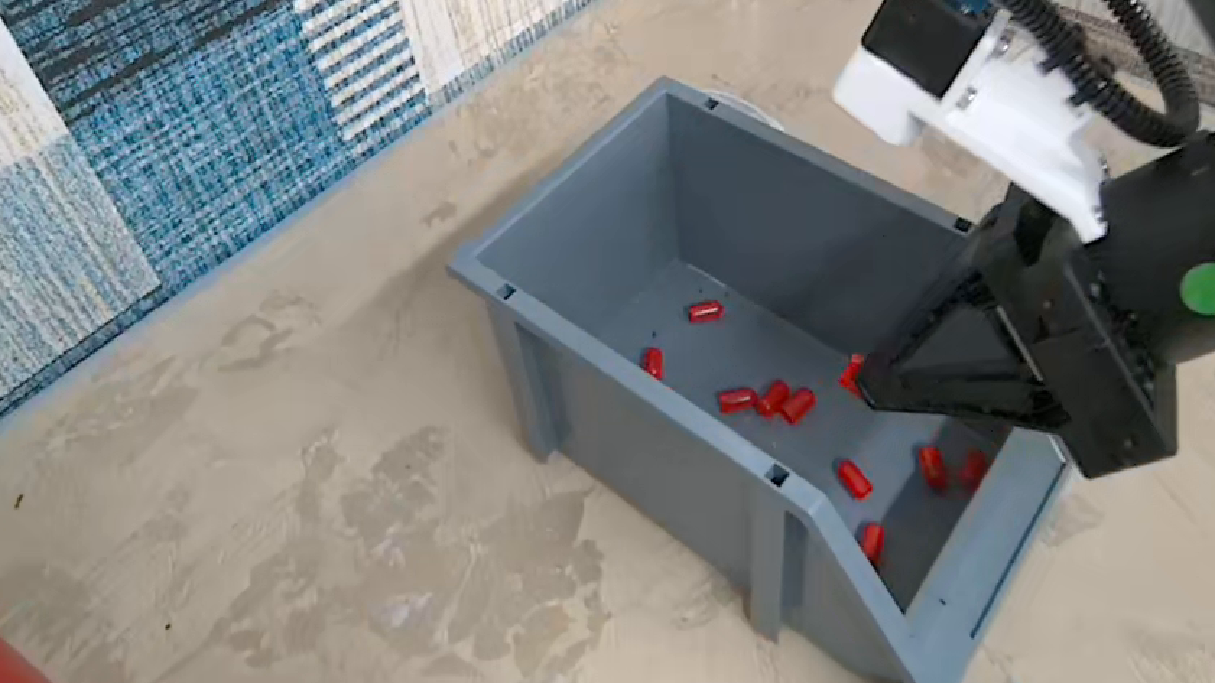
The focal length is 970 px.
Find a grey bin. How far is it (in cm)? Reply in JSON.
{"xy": [694, 207], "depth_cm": 53.5}
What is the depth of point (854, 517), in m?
0.450
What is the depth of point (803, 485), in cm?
33.9
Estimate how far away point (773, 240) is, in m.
0.512
